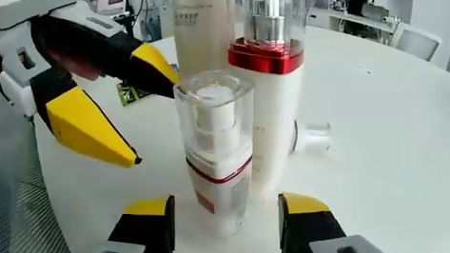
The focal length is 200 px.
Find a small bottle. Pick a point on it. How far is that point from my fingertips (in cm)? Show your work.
Where the fingertips would meet: at (243, 190), depth ≈ 12.8 cm
Small bottle: at (213, 98), depth ≈ 7.4 cm
Ahead = object depth - fingertip depth = 7.4 - 12.8 = -5.4 cm
Right of the fingertips ≈ -1.6 cm
Down from the fingertips ≈ -5.9 cm
Straight-line distance = sqrt(ahead^2 + right^2 + down^2) = sqrt((-5.4)^2 + (-1.6)^2 + (-5.9)^2) = 8.2 cm
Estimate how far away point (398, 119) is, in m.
0.25
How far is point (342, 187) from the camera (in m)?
0.16
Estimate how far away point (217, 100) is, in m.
0.07
